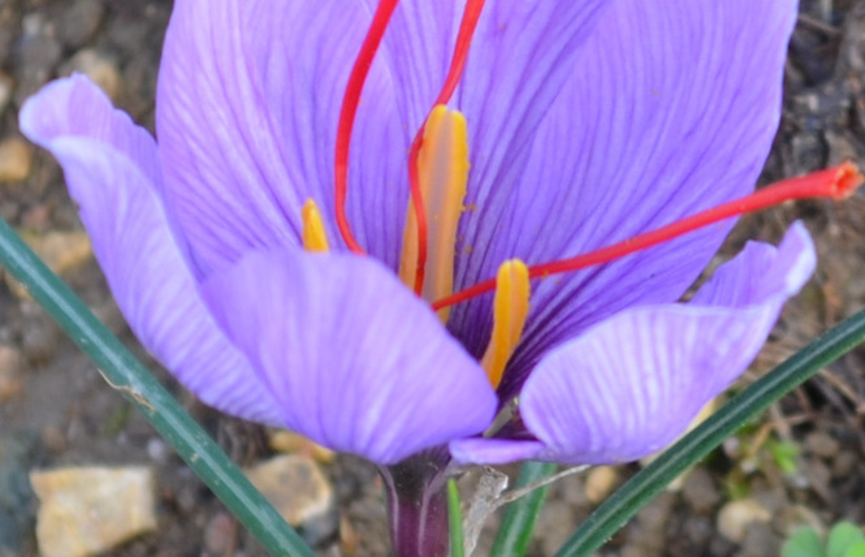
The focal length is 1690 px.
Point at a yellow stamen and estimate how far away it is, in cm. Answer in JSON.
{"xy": [439, 203], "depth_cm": 14.1}
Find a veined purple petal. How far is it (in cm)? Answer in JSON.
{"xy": [654, 362], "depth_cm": 11.3}
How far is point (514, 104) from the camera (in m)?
0.15
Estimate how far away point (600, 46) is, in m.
0.14
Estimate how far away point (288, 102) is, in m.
0.14
